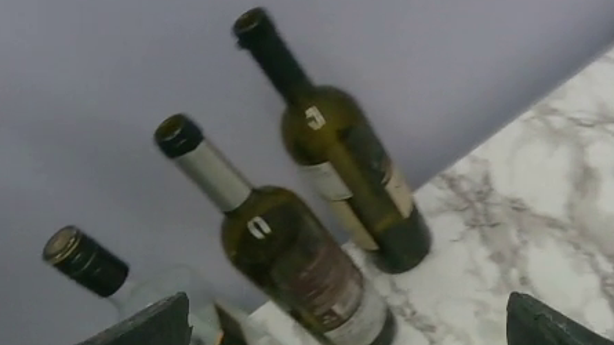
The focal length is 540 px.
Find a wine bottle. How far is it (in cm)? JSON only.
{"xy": [330, 140], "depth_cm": 43.2}
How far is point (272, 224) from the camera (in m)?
0.383
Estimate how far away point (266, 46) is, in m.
0.383
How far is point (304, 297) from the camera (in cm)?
42.0
